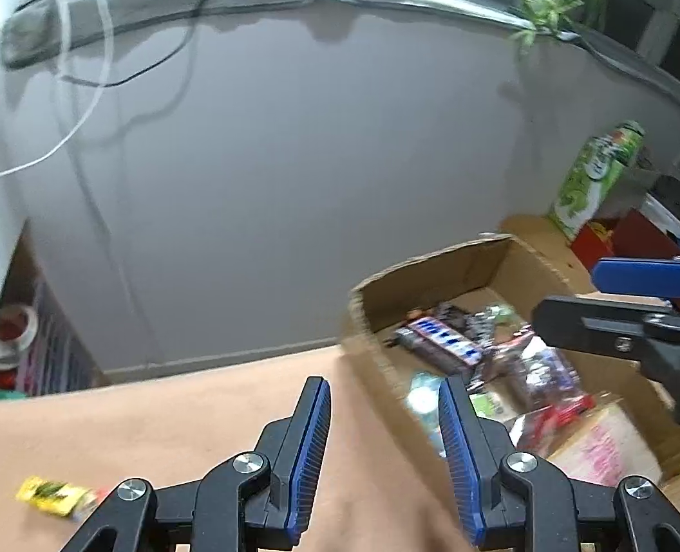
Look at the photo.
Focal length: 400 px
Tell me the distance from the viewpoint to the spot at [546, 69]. Estimated at 56.8 cm.
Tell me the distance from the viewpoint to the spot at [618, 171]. Estimated at 67.1 cm.
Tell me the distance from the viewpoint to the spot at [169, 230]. Estimated at 63.0 cm.
